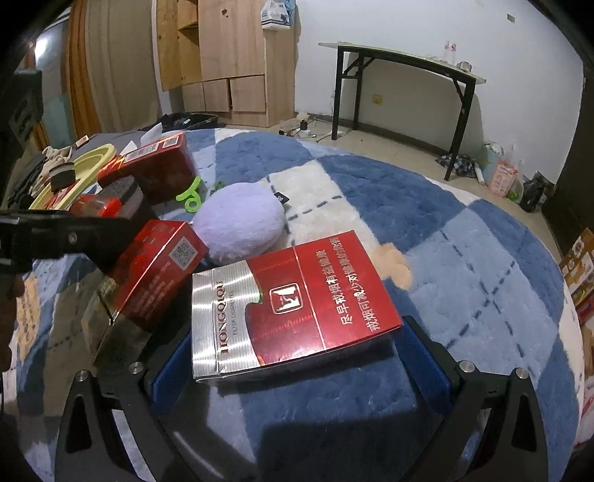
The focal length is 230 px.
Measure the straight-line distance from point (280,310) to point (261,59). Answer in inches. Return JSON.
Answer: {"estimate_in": 71.3}
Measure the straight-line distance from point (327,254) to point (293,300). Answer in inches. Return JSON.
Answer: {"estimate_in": 1.1}
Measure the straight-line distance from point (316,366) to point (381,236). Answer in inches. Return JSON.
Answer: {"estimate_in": 3.5}
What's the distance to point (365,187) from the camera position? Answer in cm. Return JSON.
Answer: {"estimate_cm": 17.2}
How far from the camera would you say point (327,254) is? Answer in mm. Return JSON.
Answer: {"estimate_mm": 104}
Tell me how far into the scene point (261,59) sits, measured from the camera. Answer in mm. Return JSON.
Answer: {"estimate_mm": 1181}
